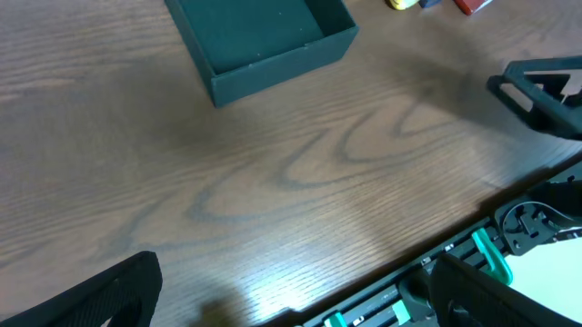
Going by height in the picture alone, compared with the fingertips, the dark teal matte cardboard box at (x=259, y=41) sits higher.
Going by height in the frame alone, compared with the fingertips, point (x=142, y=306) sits lower.
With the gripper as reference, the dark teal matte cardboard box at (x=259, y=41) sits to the left.
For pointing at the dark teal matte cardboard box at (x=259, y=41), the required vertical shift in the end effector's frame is up.
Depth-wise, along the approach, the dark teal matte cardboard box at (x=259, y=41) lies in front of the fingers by 40 centimeters.
